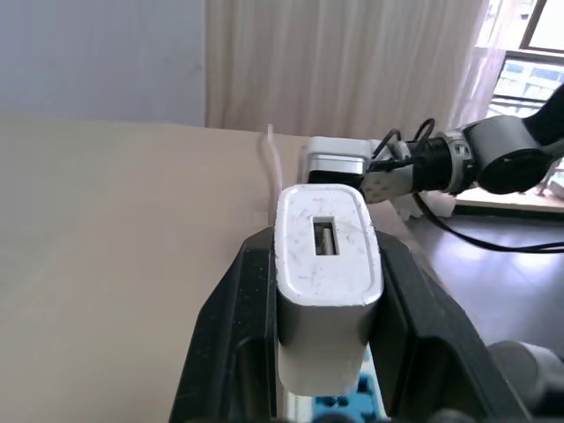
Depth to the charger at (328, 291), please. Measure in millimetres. The charger at (328, 291) sits about 70 mm away.
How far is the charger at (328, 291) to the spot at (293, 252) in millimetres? Close to 12 mm.
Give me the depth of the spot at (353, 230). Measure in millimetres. Maybe 81 mm.
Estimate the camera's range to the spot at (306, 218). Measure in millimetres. I'd estimate 85 mm.
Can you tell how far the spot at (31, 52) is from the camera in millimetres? Its depth is about 832 mm.
